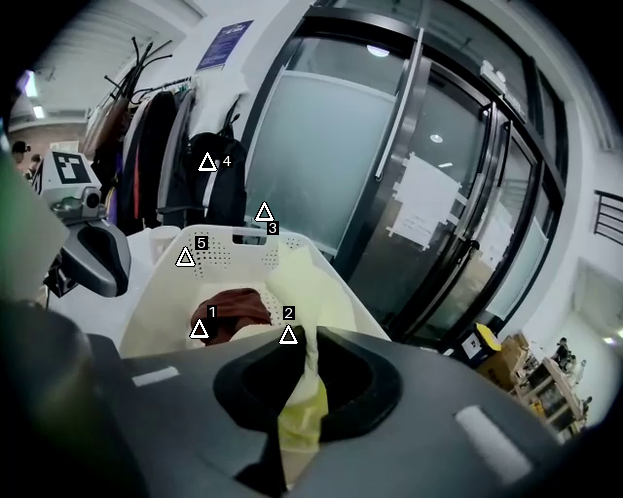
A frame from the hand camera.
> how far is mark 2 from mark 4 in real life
about 71.9 cm
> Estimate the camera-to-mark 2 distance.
about 9.1 cm
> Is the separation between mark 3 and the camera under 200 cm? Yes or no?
yes
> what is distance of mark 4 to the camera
about 47.4 cm
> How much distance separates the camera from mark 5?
about 21.6 cm
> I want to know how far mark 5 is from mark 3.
about 93.3 cm
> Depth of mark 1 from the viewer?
about 16.6 cm
